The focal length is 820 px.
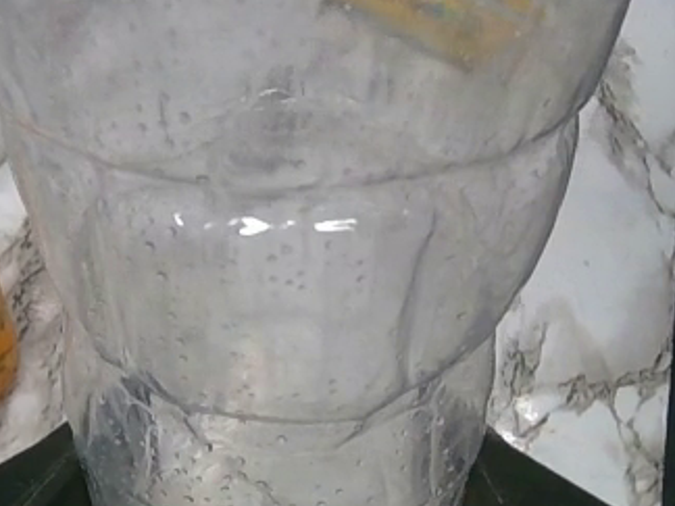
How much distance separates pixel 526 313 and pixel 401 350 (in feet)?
0.936

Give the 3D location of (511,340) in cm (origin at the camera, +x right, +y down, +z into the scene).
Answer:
(7.2, 3.7, 34.0)

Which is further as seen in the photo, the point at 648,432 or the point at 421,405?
the point at 648,432

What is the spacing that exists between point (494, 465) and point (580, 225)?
0.990ft

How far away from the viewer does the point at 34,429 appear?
28.7 cm

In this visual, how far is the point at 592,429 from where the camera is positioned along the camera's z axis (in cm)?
31.9

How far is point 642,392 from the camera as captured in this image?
0.333 meters

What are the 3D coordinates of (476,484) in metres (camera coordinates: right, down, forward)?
(0.017, 0.028, 0.097)

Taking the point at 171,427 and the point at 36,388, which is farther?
the point at 36,388

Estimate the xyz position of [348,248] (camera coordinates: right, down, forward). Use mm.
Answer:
(1, 0, 65)

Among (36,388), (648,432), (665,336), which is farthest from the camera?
(665,336)

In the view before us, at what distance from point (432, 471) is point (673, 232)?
335 millimetres

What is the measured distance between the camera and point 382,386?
0.250 ft

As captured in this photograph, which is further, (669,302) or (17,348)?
(669,302)

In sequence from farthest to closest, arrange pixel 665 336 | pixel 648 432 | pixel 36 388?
1. pixel 665 336
2. pixel 648 432
3. pixel 36 388

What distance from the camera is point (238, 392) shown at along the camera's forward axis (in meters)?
0.074

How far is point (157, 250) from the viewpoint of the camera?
0.066 meters

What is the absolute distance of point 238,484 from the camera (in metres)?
0.083

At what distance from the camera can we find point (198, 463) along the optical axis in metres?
0.082

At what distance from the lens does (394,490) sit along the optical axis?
0.089 metres

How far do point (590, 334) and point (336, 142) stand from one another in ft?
1.005

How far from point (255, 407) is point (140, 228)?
0.81 inches
